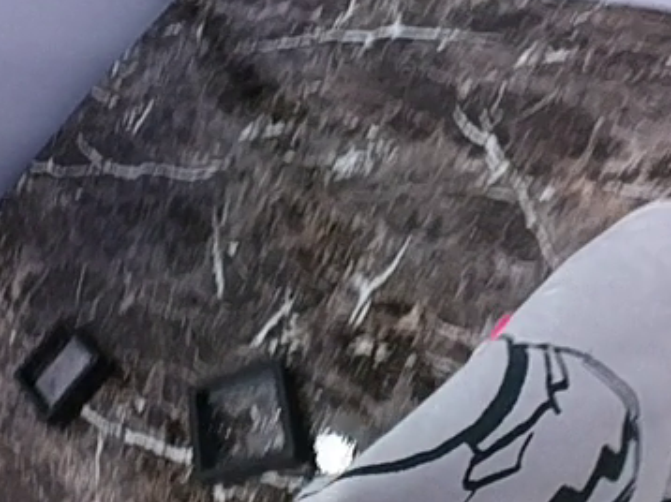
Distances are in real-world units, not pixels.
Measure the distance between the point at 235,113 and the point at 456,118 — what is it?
0.723 feet

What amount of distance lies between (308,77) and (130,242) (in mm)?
225

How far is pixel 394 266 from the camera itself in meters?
0.436

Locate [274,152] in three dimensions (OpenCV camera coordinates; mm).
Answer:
(-52, -85, 546)

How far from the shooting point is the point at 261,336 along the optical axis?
0.443m

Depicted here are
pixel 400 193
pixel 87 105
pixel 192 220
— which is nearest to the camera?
pixel 400 193

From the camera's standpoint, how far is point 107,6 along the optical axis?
2.510 feet

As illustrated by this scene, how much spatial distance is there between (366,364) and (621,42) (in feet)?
1.093

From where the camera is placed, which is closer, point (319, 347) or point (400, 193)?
point (319, 347)

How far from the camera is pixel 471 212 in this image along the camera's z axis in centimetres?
43.8

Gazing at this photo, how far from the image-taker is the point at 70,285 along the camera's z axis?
54.6 centimetres

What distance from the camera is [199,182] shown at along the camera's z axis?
1.833 feet

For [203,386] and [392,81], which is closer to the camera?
[203,386]

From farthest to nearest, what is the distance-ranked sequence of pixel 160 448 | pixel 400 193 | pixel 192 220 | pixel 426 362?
pixel 192 220 > pixel 400 193 > pixel 160 448 > pixel 426 362

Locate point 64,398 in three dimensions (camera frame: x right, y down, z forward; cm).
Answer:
(-20.3, 11.3, 44.7)

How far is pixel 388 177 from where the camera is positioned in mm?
484

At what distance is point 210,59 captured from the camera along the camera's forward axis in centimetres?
67.3

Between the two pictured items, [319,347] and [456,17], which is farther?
[456,17]

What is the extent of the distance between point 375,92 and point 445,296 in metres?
0.217

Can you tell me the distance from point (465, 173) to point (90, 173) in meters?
0.392

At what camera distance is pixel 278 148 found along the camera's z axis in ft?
1.790

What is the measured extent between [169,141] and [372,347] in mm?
325

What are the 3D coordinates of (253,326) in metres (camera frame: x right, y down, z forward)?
(-0.057, 0.054, 0.450)
